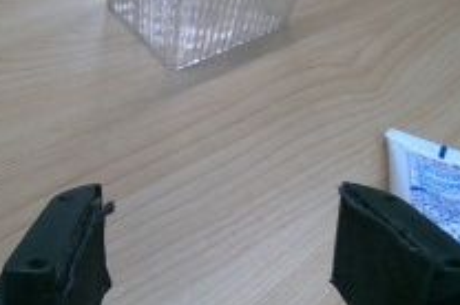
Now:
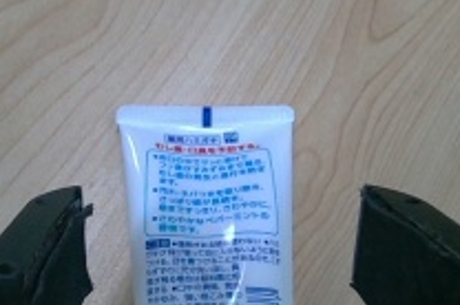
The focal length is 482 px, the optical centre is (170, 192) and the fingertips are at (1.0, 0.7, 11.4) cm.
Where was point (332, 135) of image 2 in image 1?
out of view
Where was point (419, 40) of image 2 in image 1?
out of view
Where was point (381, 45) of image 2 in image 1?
out of view
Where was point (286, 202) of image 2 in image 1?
out of view
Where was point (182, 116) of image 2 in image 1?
[427, 146]
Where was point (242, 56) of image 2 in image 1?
out of view
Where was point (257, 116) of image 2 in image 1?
out of view
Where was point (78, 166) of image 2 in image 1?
[351, 154]
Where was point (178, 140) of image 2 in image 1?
[423, 158]
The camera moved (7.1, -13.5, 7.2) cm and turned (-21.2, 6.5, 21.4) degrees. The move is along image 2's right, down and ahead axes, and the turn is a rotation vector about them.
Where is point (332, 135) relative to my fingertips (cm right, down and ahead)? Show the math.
In image 1: out of view, so can't triangulate
Estimated depth ≈ 17.3 cm
Right of the camera = (x − centre x) × depth / focal length = (332 − 170) × 17.3 / 482 = 5.8 cm
Down from the camera = (y − centre y) × depth / focal length = (135 − 192) × 17.3 / 482 = -2.0 cm
From the fingertips = (right, down, depth) − fingertips = (5.8, -2.0, 17.3) − (1.0, 0.7, 11.4) = (4.8, -2.7, 5.9) cm
Is that point where the fingertips would close? no
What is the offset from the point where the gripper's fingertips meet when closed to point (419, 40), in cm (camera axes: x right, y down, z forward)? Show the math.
In image 1: out of view, so can't triangulate
Estimated depth ≈ 18.3 cm
Right of the camera = (x − centre x) × depth / focal length = (419 − 170) × 18.3 / 482 = 9.5 cm
Down from the camera = (y − centre y) × depth / focal length = (40 − 192) × 18.3 / 482 = -5.8 cm
From the fingertips = (right, down, depth) − fingertips = (9.5, -5.8, 18.3) − (1.0, 0.7, 11.4) = (8.5, -6.5, 6.9) cm
Is that point where the fingertips would close? no
